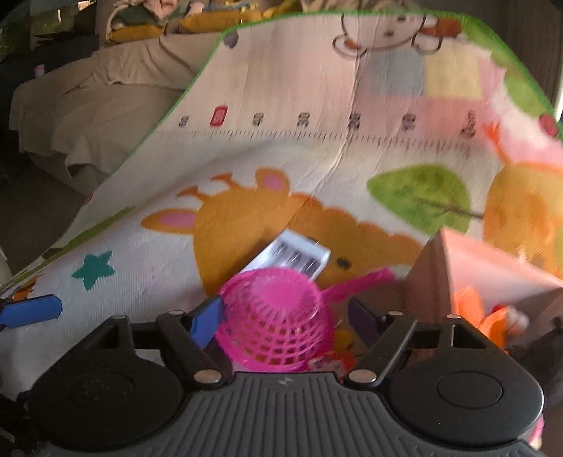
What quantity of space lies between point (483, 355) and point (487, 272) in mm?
177

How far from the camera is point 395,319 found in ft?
0.29

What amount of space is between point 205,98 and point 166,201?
40.6cm

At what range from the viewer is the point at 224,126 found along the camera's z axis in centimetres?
52.3

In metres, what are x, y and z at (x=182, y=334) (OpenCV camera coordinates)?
(-0.033, 0.031, 0.075)

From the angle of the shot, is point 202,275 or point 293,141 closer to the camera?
point 202,275

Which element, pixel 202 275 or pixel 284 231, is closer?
pixel 202 275

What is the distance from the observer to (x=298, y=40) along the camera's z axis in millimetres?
426

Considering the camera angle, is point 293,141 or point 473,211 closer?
point 473,211

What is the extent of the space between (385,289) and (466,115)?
308 mm

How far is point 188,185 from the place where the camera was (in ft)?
0.98

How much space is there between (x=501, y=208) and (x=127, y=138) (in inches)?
34.37

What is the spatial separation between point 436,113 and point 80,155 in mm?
1001

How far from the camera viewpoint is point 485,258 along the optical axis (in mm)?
177

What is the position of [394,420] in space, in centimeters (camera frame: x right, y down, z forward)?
(2.2, 3.7, 4.0)

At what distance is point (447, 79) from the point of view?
30.3cm

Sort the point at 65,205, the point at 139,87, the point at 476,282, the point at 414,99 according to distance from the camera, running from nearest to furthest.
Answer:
1. the point at 476,282
2. the point at 414,99
3. the point at 65,205
4. the point at 139,87

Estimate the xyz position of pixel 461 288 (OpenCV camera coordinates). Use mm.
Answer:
(155, 45, 191)

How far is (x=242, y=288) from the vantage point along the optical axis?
13.0 cm

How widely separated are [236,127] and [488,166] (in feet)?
1.56

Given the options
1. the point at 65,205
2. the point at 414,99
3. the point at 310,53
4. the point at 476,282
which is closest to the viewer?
the point at 476,282

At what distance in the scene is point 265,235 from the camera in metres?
0.24

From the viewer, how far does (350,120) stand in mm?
423
